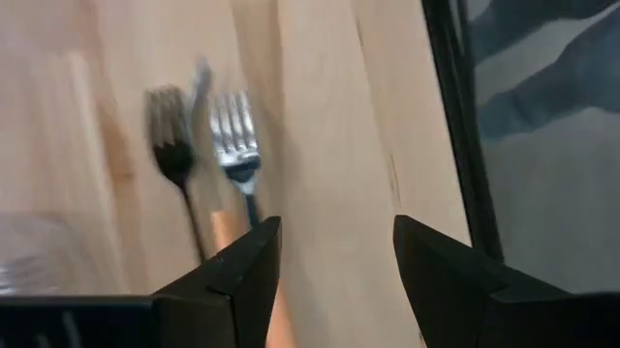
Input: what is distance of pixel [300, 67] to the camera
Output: 216 millimetres
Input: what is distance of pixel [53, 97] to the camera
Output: 193 millimetres
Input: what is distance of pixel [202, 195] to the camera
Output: 200 millimetres
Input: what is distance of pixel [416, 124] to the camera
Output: 226 millimetres
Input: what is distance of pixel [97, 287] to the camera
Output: 191 millimetres
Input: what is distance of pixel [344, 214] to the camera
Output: 216 millimetres
